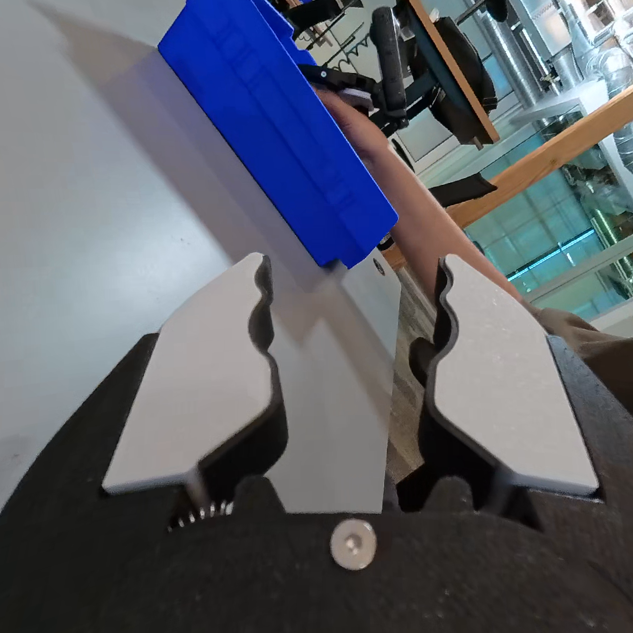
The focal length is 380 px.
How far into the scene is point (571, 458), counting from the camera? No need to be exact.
0.06 meters
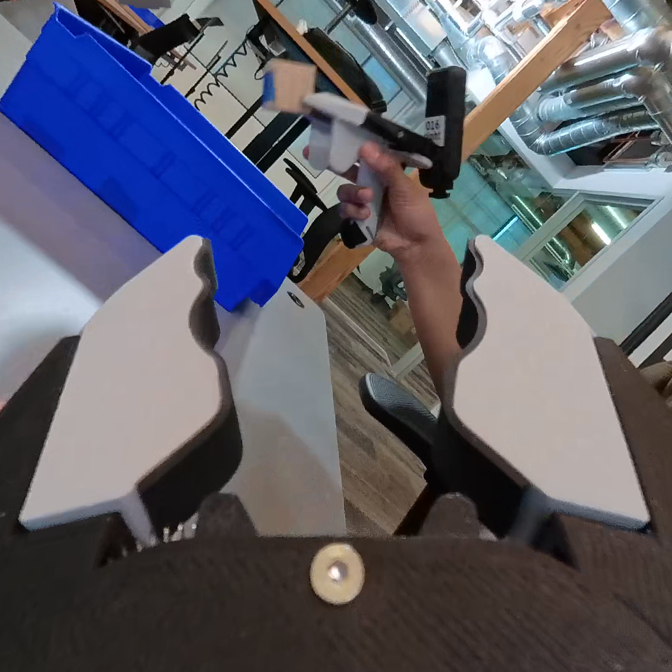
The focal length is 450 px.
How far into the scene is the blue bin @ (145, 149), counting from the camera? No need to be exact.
0.37 meters
